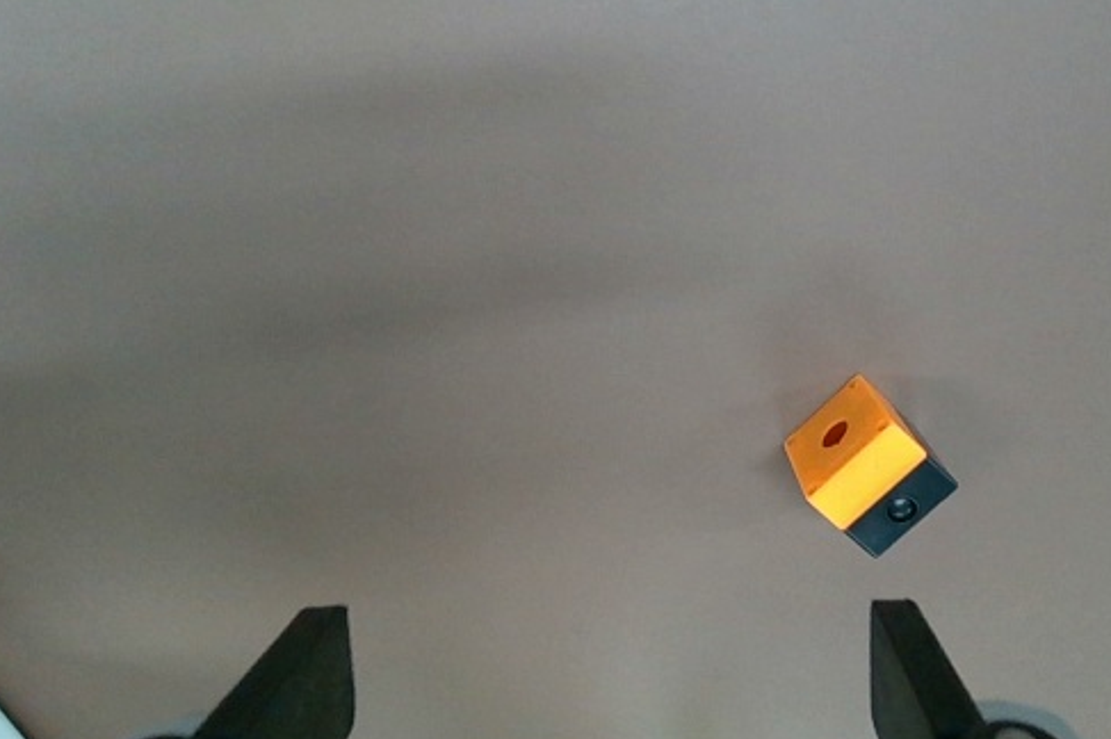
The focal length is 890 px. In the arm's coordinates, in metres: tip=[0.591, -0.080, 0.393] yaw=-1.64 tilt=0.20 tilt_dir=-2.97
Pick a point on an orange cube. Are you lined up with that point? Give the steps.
Orange cube: at (868, 468)
Going straight down, the gripper lands at: (612, 196)
Offset right in the image ≈ 0.148 m
Offset up in the image ≈ -0.156 m
Image right, in the arm's axes = (cos(yaw), sin(yaw)) = (cos(-1.64), sin(-1.64)) = (-0.069, -0.998)
Image up, in the arm's axes = (-sin(yaw), cos(yaw)) = (0.998, -0.069)
Move = offset right × image right + offset up × image up = 0.148 × (-0.069, -0.998) + (-0.156) × (0.998, -0.069) = (-0.166, -0.137) m
New position = tip + move = (0.591, -0.080) + (-0.166, -0.137) = (0.425, -0.217) m
Distance to move = √((-0.166)² + (-0.137)²) = 0.215 m
Lined up (within 0.02 m)? 0.215 ≥ 0.02, so no
